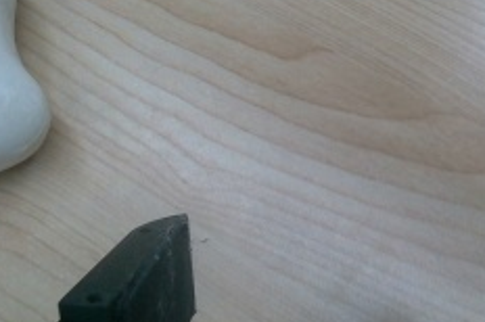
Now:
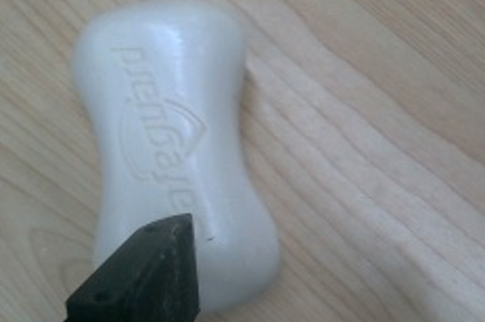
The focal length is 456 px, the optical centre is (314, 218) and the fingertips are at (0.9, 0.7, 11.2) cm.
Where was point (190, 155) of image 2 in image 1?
out of view
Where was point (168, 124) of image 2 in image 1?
out of view
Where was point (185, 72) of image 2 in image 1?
out of view
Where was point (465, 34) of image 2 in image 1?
out of view
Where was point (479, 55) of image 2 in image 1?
out of view
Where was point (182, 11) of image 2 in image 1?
out of view
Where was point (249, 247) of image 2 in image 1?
[4, 94]
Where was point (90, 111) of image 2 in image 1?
out of view
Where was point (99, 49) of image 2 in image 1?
out of view
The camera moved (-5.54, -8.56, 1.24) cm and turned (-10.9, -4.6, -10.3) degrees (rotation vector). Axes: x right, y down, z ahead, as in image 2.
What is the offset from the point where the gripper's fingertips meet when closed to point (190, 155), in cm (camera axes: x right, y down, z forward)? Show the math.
In image 1: out of view, so can't triangulate
Depth by eye ≈ 11.7 cm
Right of the camera = (x - centre x) * depth / focal length = (190 - 314) * 11.7 / 456 = -3.2 cm
Down from the camera = (y - centre y) * depth / focal length = (155 - 218) * 11.7 / 456 = -1.6 cm
From the fingertips = (right, down, depth) - fingertips = (-3.2, -1.6, 11.7) - (0.9, 0.7, 11.2) = (-4.1, -2.3, 0.5) cm
Between the fingers? no
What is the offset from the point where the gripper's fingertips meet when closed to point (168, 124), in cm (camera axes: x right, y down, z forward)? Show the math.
In image 1: out of view, so can't triangulate
Depth by eye ≈ 11.8 cm
Right of the camera = (x - centre x) * depth / focal length = (168 - 314) * 11.8 / 456 = -3.8 cm
Down from the camera = (y - centre y) * depth / focal length = (124 - 218) * 11.8 / 456 = -2.4 cm
From the fingertips = (right, down, depth) - fingertips = (-3.8, -2.4, 11.8) - (0.9, 0.7, 11.2) = (-4.7, -3.1, 0.6) cm
Between the fingers? no
